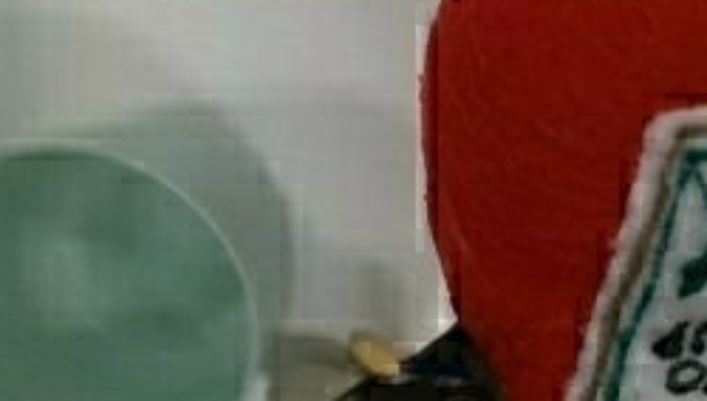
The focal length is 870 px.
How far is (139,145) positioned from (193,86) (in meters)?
0.028

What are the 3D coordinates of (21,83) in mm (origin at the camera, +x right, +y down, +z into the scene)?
(-113, -40, 318)

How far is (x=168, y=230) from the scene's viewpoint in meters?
0.315

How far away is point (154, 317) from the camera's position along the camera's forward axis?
317 millimetres

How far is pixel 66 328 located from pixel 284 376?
0.250ft

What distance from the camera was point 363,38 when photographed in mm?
307

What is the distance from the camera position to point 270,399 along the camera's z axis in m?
0.311

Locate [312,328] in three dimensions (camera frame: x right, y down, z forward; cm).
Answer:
(-1.4, 4.5, 31.1)

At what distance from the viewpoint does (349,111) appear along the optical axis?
12.14 inches

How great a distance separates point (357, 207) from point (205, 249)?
0.055 metres

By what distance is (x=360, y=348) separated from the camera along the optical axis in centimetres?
30.8

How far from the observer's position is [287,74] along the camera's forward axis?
1.017ft

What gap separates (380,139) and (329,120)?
0.062 ft

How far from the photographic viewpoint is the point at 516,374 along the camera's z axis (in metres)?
0.127

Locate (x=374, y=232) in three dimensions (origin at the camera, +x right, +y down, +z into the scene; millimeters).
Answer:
(7, 11, 309)

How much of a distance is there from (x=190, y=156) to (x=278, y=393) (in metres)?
0.088

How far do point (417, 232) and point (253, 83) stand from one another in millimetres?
78

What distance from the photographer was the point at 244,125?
1.022 ft
